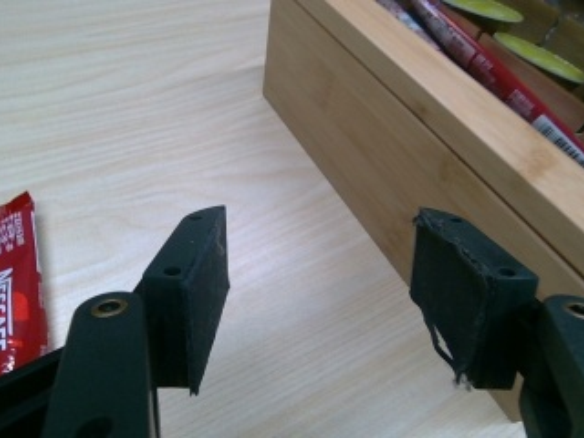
- What's the distance to the red sachet near <13, 280> from the camera position, in mm?
= 160
- Of pixel <506, 17> and pixel <418, 360>, which has the smaller depth?
= pixel <418, 360>
- Pixel <349, 208> is it farther from camera than pixel <548, 389>? True or false?
= True.
- What's the depth to pixel <92, 183>, in mm?
= 209
- Is pixel <31, 115> nearer than 440 millimeters to the camera or not? True or false?
= True.
